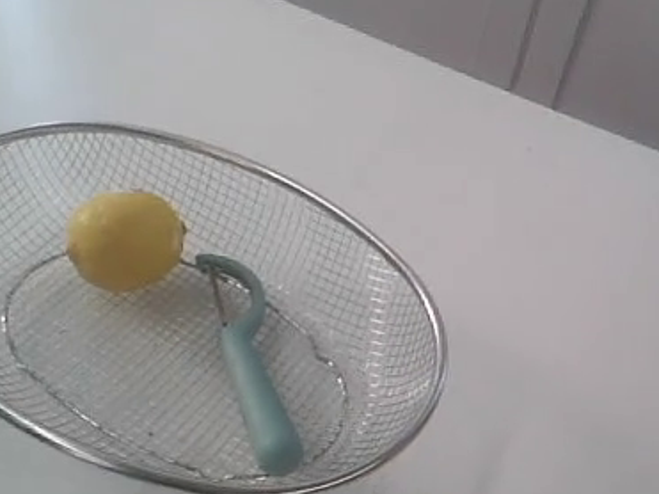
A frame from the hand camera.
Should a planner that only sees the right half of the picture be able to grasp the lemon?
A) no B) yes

A

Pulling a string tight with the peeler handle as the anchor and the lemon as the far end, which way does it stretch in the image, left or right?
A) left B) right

A

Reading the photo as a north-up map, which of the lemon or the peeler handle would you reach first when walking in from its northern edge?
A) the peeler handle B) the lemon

B

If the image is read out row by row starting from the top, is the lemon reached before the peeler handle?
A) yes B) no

A

